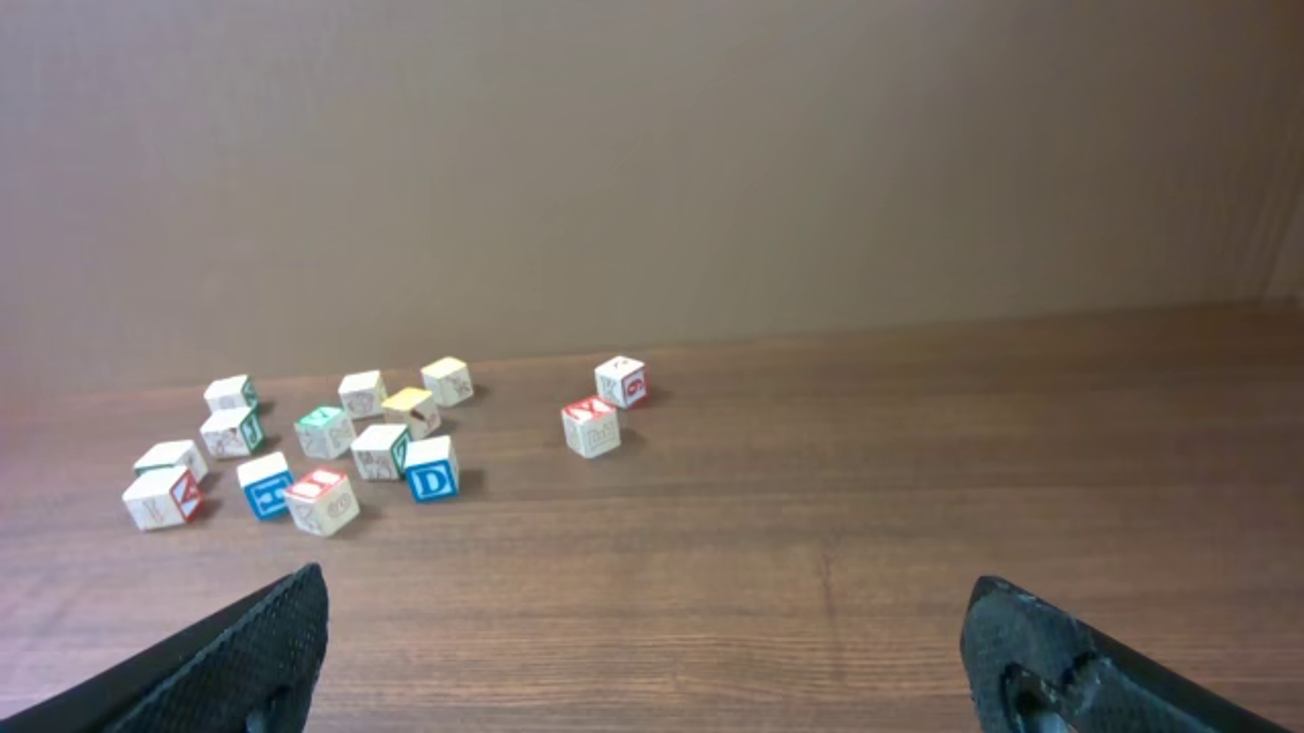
### From the camera's view, does putting your hand on the right side of the wooden cube at (159, 497) and pushing move the wooden cube at (159, 497) toward the pale block at (382, 440)?
No.

### One person says the wooden cube at (159, 497) is left of the pale block at (382, 440) in the camera view; another says right. Which word did the mistaken person use: left or right?
Right.

### Which side, right or left, should the arm veer to avoid clipping the blue-marked cube at (432, 459)?
Right.

